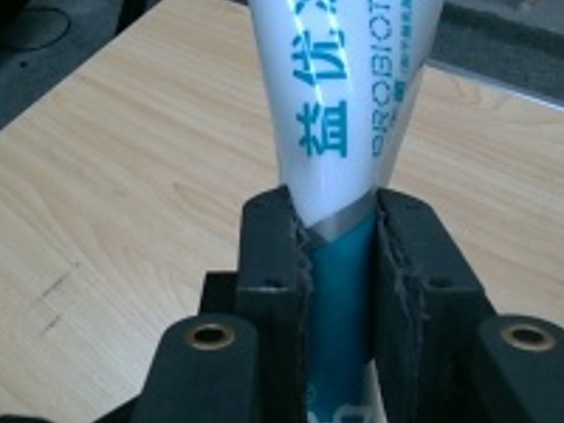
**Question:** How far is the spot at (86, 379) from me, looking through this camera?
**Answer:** 0.34 m

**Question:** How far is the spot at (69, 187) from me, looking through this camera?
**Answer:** 0.42 m

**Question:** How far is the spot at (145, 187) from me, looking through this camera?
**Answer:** 0.41 m

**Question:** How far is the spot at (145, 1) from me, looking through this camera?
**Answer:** 1.44 m

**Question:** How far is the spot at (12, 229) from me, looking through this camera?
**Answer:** 0.41 m

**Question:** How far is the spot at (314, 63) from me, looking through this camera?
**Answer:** 0.09 m

